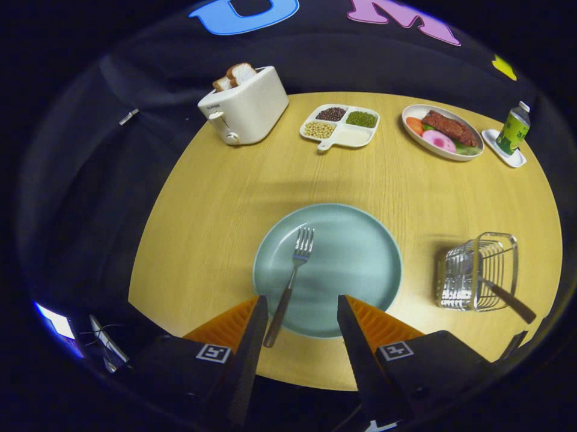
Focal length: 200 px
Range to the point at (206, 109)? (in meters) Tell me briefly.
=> It's 0.334 m away.
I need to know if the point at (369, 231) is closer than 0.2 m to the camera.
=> nope
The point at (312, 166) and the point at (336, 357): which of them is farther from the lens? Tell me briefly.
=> The point at (312, 166) is the farther one.
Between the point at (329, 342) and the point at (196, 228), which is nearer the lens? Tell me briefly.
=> Going with the point at (329, 342).
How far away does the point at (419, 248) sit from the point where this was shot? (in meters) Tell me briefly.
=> Estimated at 0.236 m.
